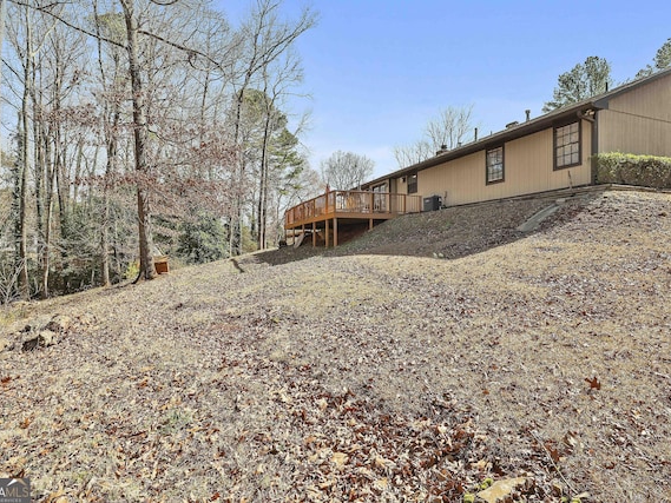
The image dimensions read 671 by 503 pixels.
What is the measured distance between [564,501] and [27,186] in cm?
1664

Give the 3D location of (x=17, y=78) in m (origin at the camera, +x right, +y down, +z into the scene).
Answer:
(-11.61, -6.32, 13.16)

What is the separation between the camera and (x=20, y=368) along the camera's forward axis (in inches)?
199

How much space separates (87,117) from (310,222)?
8683 mm

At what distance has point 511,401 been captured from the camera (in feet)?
10.8

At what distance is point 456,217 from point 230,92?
14.7 meters

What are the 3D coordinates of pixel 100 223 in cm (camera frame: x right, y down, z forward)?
(-889, -107, 1371)

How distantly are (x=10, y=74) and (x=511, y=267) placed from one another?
1763 cm

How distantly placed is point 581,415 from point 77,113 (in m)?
11.5

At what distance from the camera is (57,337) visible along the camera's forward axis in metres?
6.14

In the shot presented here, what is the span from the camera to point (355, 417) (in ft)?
11.3

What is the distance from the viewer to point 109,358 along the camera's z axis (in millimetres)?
5188

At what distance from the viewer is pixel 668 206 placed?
9.23 meters

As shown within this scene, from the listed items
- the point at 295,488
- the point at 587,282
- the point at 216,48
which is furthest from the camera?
the point at 216,48

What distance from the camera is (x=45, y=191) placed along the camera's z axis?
49.1 ft

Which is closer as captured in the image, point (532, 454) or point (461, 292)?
point (532, 454)

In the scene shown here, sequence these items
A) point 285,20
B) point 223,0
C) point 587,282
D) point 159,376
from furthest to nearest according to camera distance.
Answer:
point 285,20 > point 223,0 > point 587,282 > point 159,376

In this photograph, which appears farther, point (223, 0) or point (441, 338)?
point (223, 0)

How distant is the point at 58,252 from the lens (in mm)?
14759

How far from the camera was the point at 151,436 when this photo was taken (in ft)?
10.8

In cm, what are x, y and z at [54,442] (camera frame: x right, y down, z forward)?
(-255, 173, 328)

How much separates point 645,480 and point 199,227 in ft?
56.0

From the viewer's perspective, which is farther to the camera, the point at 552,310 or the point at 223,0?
the point at 223,0
